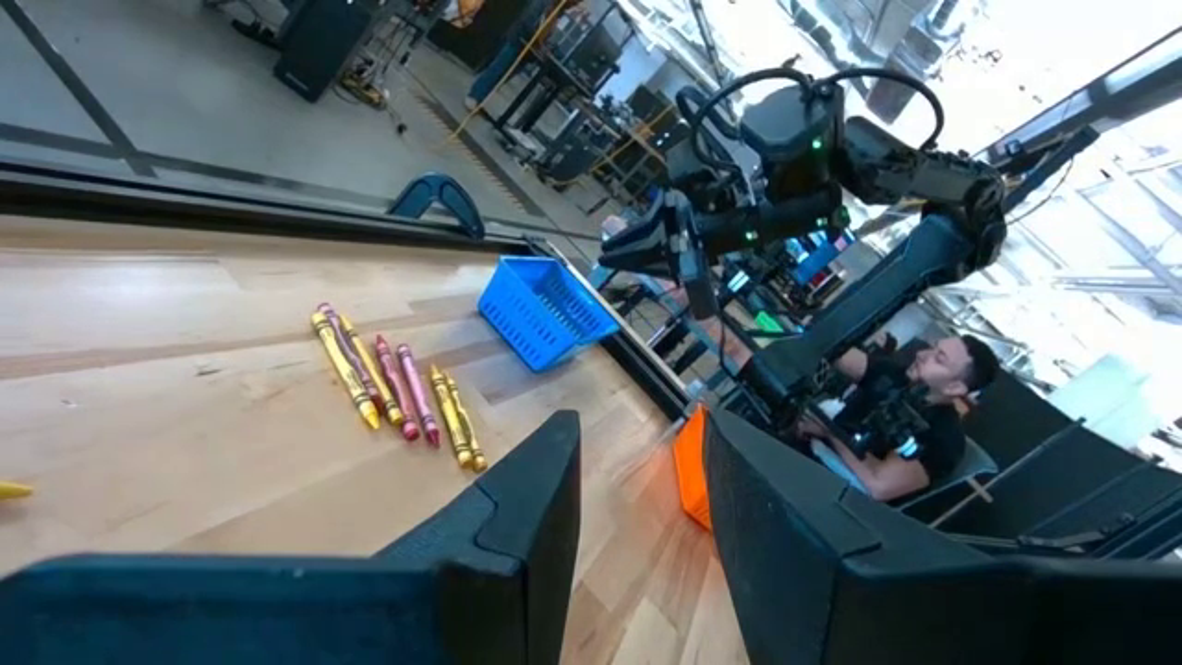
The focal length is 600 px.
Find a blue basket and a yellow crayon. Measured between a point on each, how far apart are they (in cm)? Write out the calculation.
Blue basket: pixel (540, 307), depth ≈ 54.7 cm
Yellow crayon: pixel (362, 403), depth ≈ 35.2 cm
Difference across the image ≈ 10.9 cm
Depth difference = 54.7 - 35.2 = 19.5 cm
Straight-line distance = √(difference across the image² + depth difference²) = √(10.9² + 19.5²) = 22.3 cm
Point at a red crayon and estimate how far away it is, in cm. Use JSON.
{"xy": [396, 381], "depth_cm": 39.0}
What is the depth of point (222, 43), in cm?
281.1
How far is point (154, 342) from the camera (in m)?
0.285
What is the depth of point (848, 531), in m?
0.063
